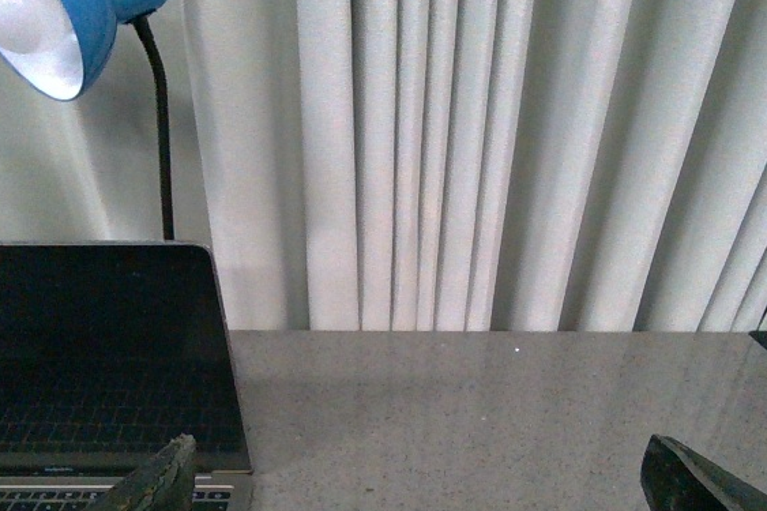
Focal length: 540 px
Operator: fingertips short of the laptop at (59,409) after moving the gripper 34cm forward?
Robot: Nope.
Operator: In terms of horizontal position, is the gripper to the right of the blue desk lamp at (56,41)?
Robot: Yep.
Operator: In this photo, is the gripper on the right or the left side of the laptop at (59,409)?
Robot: Right.
